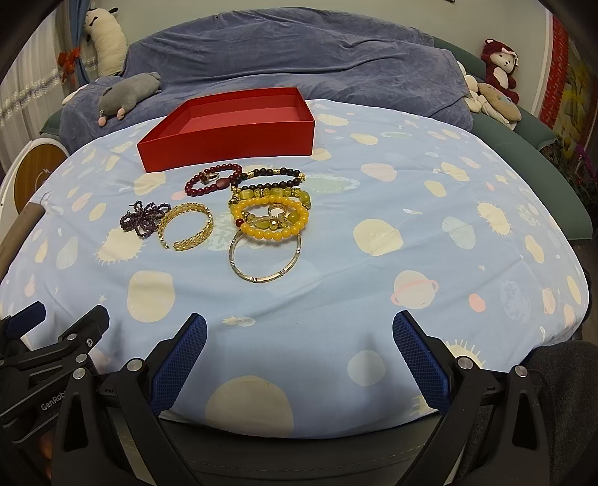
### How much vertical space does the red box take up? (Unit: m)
Its top is 0.048 m up.

